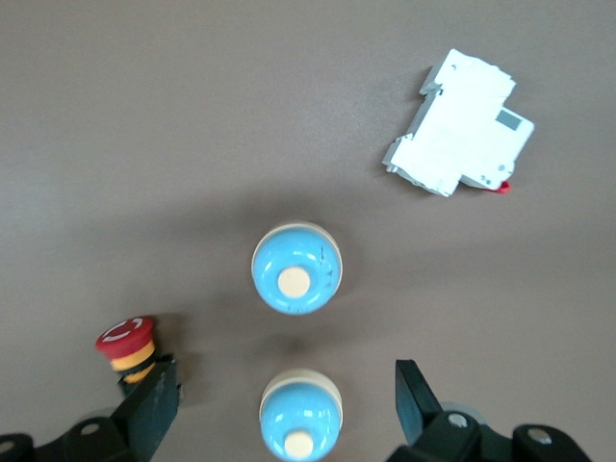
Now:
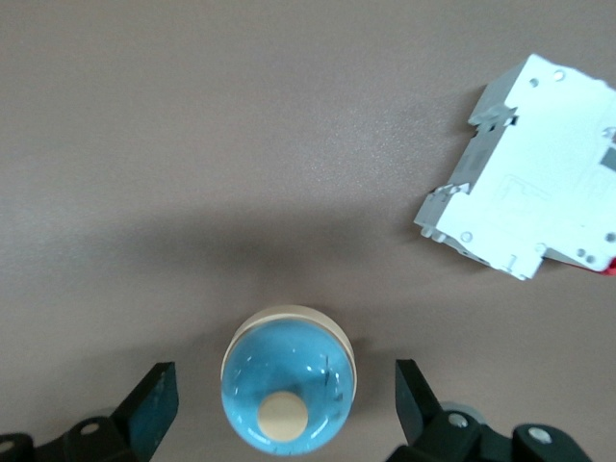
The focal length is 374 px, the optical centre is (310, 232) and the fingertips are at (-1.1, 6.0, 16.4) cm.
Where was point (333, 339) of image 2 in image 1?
[325, 239]
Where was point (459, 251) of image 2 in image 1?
[409, 180]
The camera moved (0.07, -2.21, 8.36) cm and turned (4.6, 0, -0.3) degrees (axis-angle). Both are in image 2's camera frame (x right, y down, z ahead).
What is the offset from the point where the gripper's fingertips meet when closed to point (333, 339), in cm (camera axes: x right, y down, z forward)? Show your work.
Same point in image 1: (325, 239)
Lens distortion: small
With the camera's turn undone = (325, 239) rotated by (-4.6, 0, 0.3) degrees = (325, 269)
Disparity in y = 269 - 339 = -70 px
Pixels from centre = 269 - 232 = 37 px
Depth = (focal length × move down - pixels from centre × move ahead) / disparity = (374 × (-2.21) - 37 × 8.36) / (-70) = (-826.54 - 309.32) / (-70) = -1135.86 / (-70) = 16.2 cm
Right of the camera = (x - centre x) × depth / focal length = (333 - 310) × 16.2 / 374 = 1.0 cm
Down from the camera = (y - centre y) × depth / focal length = (339 - 232) × 16.2 / 374 = 4.6 cm
Offset = (right, down, depth) - fingertips = (1.0, 4.6, 16.2) - (-1.1, 6.0, 16.4) = (2.1, -1.4, -0.2) cm
Between the fingers? maybe
